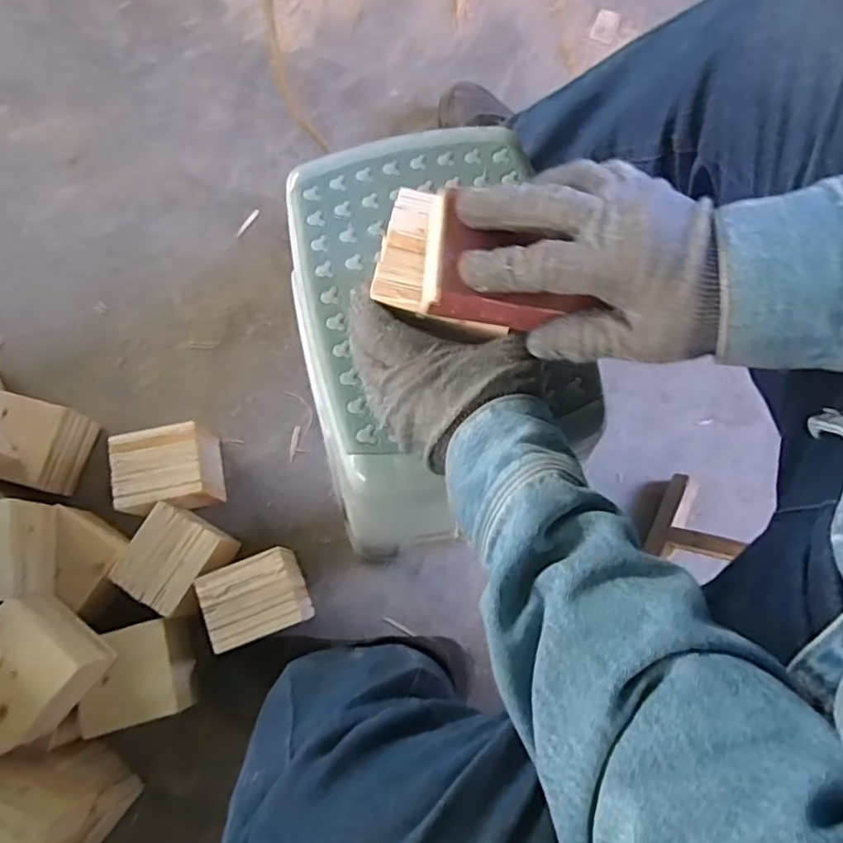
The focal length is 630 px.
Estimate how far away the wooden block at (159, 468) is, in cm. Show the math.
Edge pixels: (110, 476), (222, 461)
True span ≈ 13.1 cm
Apparent span = √((222 - 110)² + (476 - 461)²) = 113 px
Depth = focal length · true span / apparent span = 630 · 13.1 / 113 = 73.0 cm
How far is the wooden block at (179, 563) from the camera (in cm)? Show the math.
Edge pixels: (203, 519), (143, 605)
True span ≈ 11.7 cm
Apparent span = √((203 - 143)² + (605 - 519)²) = 105 px
Depth = focal length · true span / apparent span = 630 · 11.7 / 105 = 70.2 cm
